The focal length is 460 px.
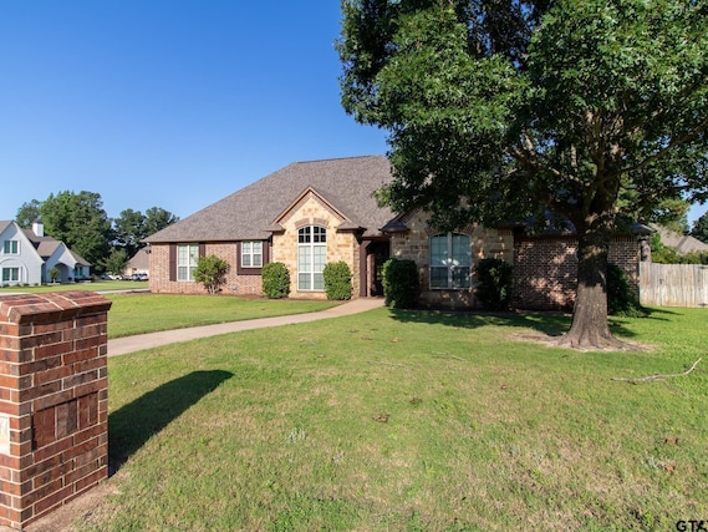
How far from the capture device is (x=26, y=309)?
2919mm

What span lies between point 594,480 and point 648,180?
28.6ft

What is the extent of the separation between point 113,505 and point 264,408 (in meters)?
2.10

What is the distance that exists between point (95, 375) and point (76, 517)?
3.14 ft

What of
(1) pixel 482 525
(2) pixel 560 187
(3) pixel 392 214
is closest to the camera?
(1) pixel 482 525

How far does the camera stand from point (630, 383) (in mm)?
6239

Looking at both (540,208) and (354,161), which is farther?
(354,161)

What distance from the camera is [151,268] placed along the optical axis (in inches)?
959

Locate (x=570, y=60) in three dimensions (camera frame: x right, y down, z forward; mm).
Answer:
(2833, -2693, 6102)

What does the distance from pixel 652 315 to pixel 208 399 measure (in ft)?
46.2

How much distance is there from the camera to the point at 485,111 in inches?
260

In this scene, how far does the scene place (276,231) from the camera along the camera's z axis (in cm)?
2049

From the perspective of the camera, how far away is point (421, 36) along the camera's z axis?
7.25 m

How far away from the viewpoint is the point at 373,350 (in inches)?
329

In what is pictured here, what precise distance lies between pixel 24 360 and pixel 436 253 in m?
15.0

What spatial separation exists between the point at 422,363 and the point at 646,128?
5.71m

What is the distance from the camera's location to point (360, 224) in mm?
19346

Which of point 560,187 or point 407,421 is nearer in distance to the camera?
point 407,421

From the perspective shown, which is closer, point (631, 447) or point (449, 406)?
point (631, 447)

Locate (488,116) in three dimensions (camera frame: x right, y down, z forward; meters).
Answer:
(1.92, -2.14, 6.64)

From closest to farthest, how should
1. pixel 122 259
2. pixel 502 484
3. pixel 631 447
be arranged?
pixel 502 484 < pixel 631 447 < pixel 122 259

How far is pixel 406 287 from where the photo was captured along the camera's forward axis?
1643cm

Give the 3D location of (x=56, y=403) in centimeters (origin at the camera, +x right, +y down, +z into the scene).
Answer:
(-208, 96, 314)
